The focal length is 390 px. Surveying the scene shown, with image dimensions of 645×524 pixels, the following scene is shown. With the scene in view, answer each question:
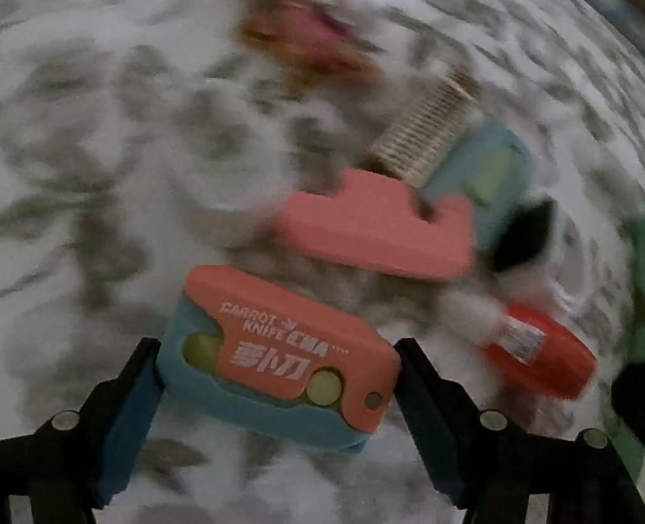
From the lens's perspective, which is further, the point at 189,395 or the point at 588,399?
the point at 588,399

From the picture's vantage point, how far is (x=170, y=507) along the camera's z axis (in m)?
0.109

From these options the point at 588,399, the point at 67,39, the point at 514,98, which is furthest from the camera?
the point at 514,98

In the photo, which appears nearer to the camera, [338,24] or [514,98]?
[338,24]

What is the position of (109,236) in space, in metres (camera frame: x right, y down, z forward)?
(-0.076, -0.009, 0.123)

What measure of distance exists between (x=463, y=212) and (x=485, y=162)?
0.033 meters

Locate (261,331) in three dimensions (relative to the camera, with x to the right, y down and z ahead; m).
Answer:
(-0.017, 0.019, 0.104)

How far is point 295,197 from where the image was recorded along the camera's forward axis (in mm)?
122

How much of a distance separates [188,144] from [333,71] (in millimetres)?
70

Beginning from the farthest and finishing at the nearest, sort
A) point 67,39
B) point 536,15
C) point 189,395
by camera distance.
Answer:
1. point 536,15
2. point 67,39
3. point 189,395

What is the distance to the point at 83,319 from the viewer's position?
0.115 metres

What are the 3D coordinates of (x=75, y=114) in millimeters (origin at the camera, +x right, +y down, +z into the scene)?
(-102, -62, 128)

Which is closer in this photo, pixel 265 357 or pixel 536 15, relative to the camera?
pixel 265 357

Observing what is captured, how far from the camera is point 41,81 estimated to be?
0.126m

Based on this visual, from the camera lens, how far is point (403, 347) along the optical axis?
0.368ft

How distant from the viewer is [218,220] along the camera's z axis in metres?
0.135

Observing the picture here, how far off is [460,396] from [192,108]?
0.140 metres

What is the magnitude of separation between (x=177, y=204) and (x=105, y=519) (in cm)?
12.3

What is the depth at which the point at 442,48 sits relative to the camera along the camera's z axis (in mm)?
184

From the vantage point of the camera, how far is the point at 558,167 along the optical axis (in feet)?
0.615

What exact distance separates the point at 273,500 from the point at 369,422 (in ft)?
0.166

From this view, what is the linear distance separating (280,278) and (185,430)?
64 millimetres

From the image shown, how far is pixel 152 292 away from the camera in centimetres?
12.4
